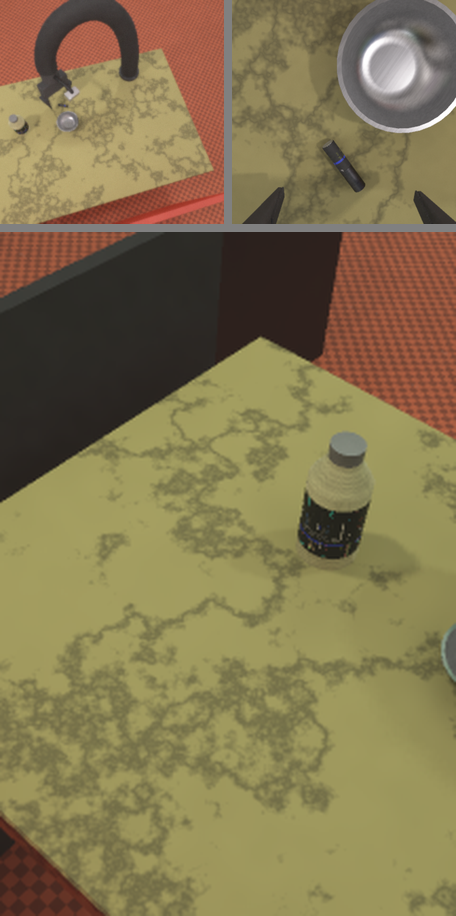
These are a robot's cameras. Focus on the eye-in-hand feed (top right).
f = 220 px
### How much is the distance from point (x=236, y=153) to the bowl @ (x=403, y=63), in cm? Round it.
14

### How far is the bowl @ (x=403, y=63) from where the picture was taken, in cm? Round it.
17

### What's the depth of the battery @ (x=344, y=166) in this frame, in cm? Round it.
17

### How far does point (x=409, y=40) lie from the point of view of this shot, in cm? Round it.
17

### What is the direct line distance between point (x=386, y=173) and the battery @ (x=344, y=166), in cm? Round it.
4

